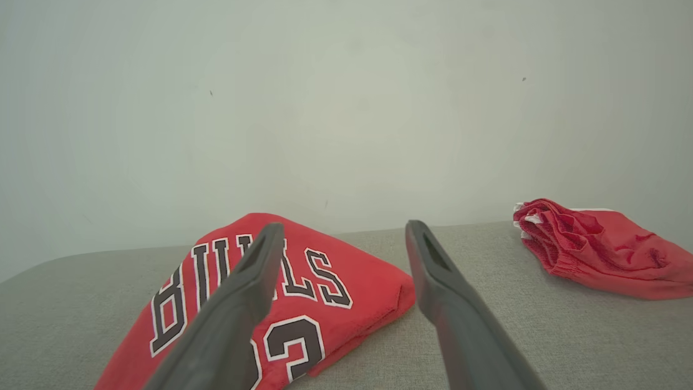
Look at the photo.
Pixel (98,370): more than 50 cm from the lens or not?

Nope

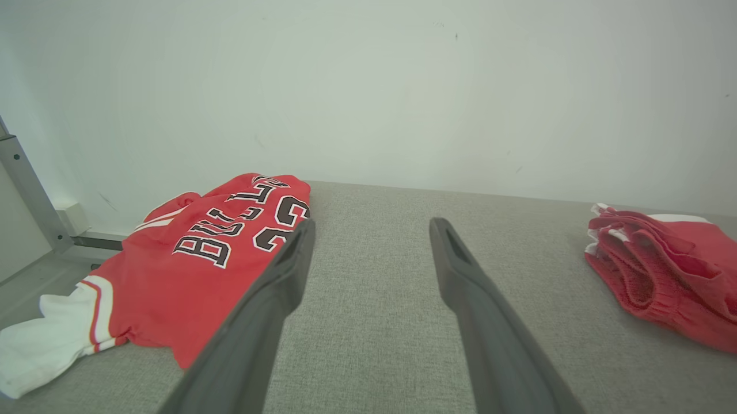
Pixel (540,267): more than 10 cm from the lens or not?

Yep

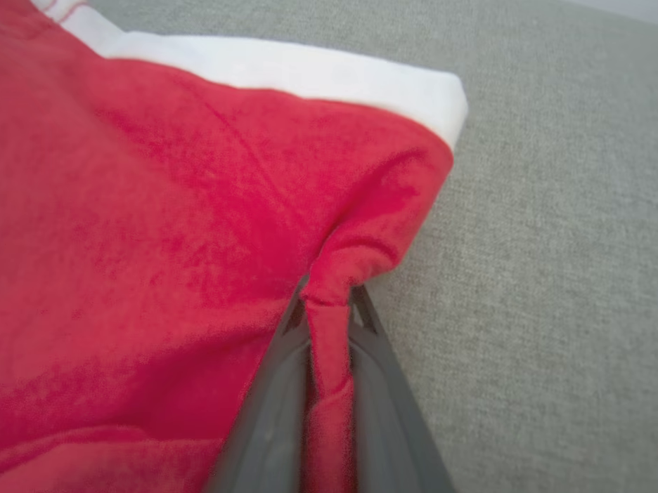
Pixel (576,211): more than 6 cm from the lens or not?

Yep

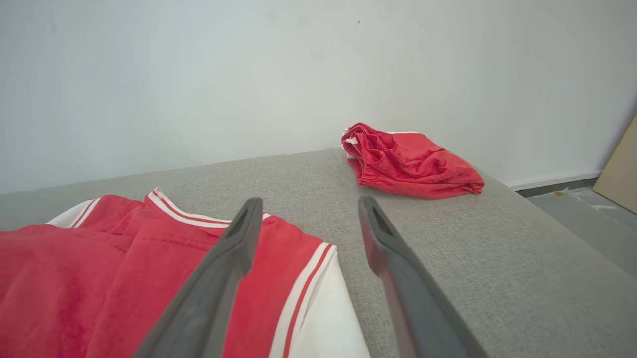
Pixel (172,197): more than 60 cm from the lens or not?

Nope

